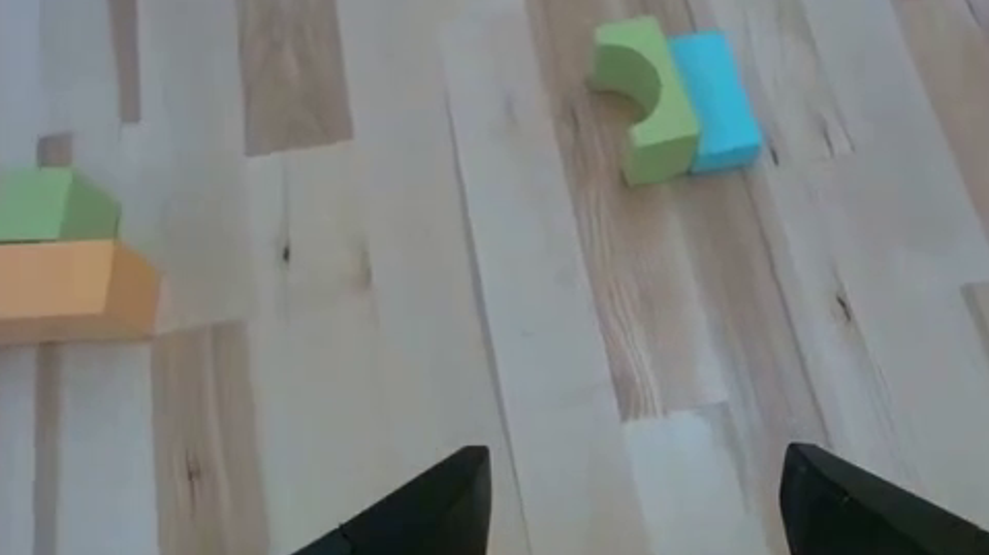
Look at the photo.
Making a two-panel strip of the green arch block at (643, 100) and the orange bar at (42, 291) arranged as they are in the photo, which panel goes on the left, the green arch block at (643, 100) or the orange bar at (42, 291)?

the orange bar

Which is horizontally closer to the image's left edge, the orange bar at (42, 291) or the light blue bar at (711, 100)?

the orange bar

